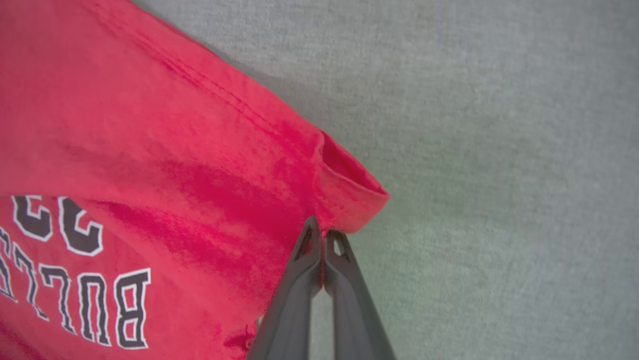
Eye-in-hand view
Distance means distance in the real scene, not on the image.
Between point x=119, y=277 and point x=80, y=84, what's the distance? about 12.1 cm
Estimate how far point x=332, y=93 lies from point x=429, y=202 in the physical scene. about 8.1 cm
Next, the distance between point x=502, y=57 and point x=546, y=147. about 5.5 cm
